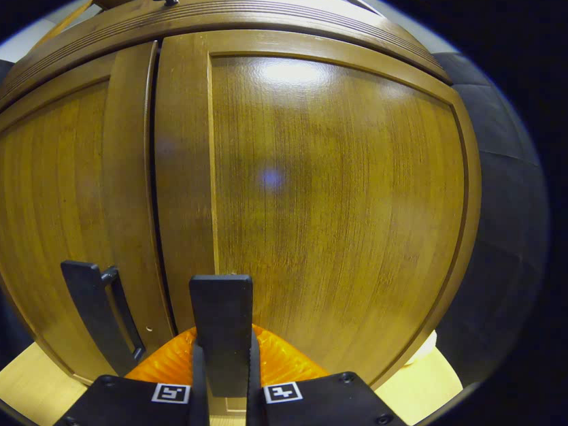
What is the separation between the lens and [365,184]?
5.05 inches

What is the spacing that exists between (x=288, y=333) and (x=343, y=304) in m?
0.049

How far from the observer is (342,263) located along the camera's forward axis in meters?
0.137

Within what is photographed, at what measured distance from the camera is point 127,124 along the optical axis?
8.8 cm

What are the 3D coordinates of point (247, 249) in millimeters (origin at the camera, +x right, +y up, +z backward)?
(-21, -24, -126)

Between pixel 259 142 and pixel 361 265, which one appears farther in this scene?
pixel 361 265

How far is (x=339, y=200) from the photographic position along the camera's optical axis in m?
0.128

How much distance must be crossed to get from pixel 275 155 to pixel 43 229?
0.189m

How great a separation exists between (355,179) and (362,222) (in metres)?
0.030

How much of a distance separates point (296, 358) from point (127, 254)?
0.117 metres

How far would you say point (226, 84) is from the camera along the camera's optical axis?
0.104 metres

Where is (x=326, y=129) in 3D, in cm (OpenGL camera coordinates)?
(2.8, 5.4, -11.8)

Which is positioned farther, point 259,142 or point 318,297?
point 318,297

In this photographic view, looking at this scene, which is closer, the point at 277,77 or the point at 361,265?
the point at 277,77

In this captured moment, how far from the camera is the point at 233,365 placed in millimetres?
91

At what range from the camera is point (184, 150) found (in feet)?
0.325

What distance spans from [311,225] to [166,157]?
9.2 cm

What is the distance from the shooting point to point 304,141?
118 millimetres

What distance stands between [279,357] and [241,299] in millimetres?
42

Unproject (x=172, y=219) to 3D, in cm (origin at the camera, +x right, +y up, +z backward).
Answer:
(-5.9, -0.3, -10.5)

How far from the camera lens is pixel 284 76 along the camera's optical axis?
0.355ft
